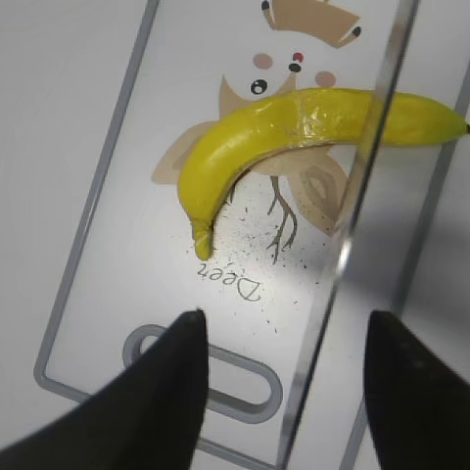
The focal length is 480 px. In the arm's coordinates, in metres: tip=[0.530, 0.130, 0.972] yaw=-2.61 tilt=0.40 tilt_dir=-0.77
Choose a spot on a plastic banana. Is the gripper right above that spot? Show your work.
Plastic banana: at (315, 117)
Going straight down, the gripper lands at: (315, 277)
Offset right in the image ~ 0.000 m
Offset up in the image ~ 0.099 m
Image right, in the arm's axes = (cos(yaw), sin(yaw)) = (cos(-2.61), sin(-2.61)) = (-0.862, -0.507)
Image up, in the arm's axes = (-sin(yaw), cos(yaw)) = (0.507, -0.862)
Move = offset right * image right + offset up * image up = 0.000 * (-0.862, -0.507) + 0.099 * (0.507, -0.862) = (0.050, -0.085) m
Goal = tip + move = (0.530, 0.130) + (0.050, -0.085) = (0.580, 0.045) m
Distance to move = sqrt(0.050**2 + (-0.085)**2) = 0.099 m
Lined up (within 0.02 m)? 0.099 >= 0.02, so no
